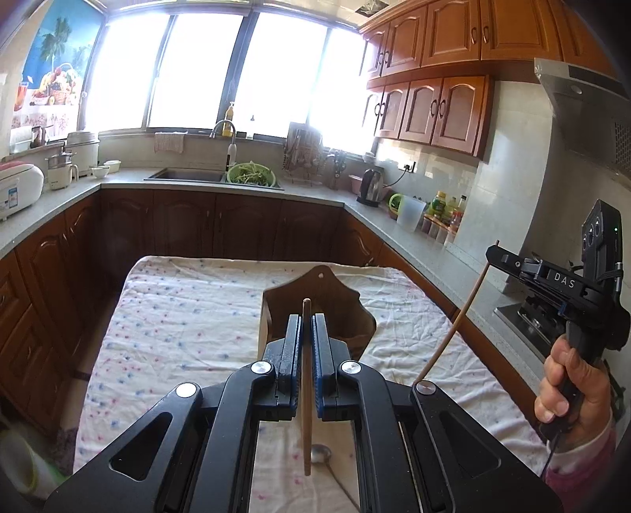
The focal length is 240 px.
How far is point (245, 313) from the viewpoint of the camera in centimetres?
46.4

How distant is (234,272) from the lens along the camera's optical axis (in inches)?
22.54

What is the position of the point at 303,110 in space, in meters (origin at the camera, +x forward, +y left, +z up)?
(1.696, 0.004, 1.187)

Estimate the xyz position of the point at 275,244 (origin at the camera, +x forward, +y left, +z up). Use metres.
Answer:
(1.392, 0.159, 0.086)

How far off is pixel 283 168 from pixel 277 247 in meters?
0.590

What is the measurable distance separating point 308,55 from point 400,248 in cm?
175.2

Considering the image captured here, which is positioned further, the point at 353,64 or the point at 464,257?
the point at 353,64

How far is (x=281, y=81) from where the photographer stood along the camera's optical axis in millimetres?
1545

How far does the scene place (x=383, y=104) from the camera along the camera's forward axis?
138.9 cm

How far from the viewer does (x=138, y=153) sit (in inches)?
52.80

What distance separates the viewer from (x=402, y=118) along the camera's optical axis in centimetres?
122.2

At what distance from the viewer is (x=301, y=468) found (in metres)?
0.219

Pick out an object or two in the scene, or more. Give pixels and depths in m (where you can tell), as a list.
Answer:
- metal spoon (322, 454): 0.242 m
- wooden chopstick (307, 426)
- sink (185, 175)
- brown wooden utensil holder (335, 286): 0.336 m
- rice cooker (16, 190)
- green colander (251, 174): 1.422 m

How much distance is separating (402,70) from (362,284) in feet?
4.212

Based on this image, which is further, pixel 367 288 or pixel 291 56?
pixel 291 56

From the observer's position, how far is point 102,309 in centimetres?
105.1

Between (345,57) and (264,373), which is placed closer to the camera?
(264,373)

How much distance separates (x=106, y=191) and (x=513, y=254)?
1542 mm
